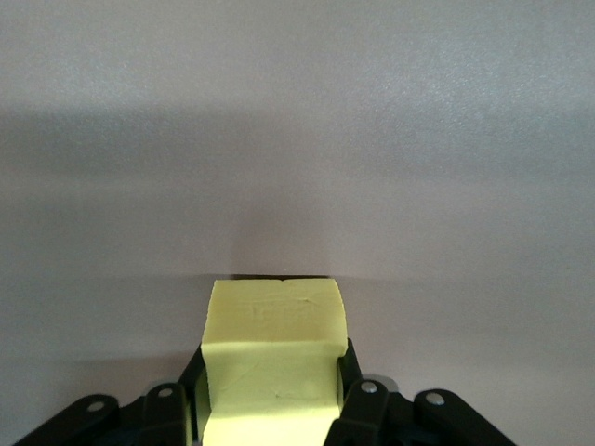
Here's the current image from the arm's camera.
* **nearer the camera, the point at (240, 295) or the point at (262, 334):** point at (262, 334)
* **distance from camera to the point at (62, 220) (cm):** 18.6
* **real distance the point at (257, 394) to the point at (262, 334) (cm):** 2.3
